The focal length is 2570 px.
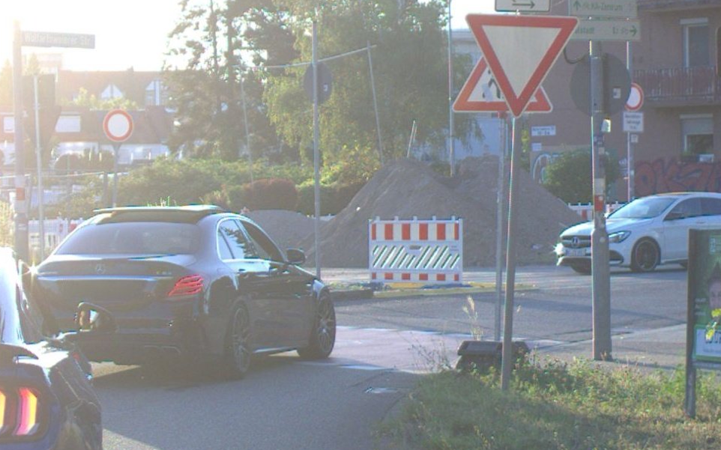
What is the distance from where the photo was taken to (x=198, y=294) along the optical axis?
20464mm

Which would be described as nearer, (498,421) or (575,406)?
(498,421)

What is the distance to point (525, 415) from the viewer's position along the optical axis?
54.9 feet

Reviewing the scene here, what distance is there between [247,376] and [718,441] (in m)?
6.69

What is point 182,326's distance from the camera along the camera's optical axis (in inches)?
793

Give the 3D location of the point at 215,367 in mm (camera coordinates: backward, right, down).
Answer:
(-20753, -1172, 1142)

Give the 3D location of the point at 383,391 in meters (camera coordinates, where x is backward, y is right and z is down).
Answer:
(-20.39, 0.18, 1.31)

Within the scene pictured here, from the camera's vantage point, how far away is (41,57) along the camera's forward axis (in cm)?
3040

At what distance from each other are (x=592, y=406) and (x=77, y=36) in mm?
14589

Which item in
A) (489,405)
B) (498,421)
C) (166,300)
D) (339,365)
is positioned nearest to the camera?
(498,421)

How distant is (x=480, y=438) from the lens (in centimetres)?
1521

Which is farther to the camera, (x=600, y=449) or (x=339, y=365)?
(x=339, y=365)

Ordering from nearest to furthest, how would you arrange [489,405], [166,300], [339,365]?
1. [489,405]
2. [166,300]
3. [339,365]

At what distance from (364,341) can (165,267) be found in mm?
6624

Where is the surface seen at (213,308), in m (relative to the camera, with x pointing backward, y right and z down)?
(-20.52, -1.17, 0.67)

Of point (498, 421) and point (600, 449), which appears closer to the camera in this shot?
point (600, 449)

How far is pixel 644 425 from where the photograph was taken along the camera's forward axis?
16330mm

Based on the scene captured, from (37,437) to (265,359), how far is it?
13278 mm

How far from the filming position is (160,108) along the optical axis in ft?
154

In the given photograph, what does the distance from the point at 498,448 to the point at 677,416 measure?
2.69 metres

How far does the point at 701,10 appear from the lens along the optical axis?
75.4m

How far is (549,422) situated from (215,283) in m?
4.95

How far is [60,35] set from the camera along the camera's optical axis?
3056cm
